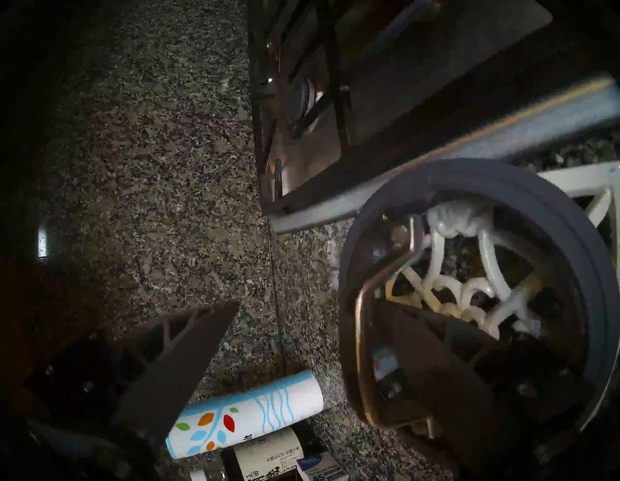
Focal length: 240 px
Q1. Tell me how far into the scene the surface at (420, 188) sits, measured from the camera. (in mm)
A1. 96 mm

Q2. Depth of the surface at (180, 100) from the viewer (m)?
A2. 0.404 m

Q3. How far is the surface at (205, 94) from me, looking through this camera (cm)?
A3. 42.8 cm

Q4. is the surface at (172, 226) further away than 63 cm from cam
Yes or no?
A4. No

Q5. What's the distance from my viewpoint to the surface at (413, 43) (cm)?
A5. 13.3 cm

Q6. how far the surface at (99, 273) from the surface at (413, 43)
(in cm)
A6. 47.8 cm

